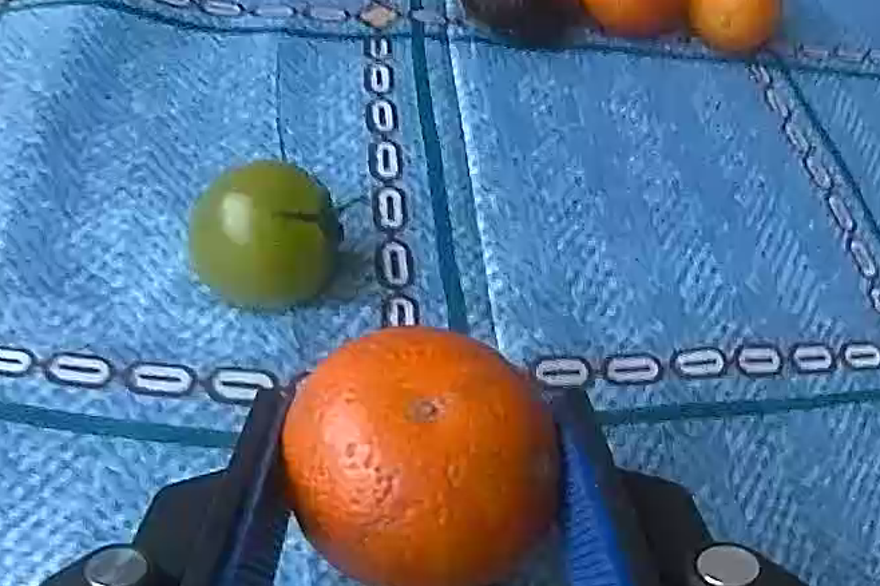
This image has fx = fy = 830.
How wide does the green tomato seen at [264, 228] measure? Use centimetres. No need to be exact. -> 3 centimeters
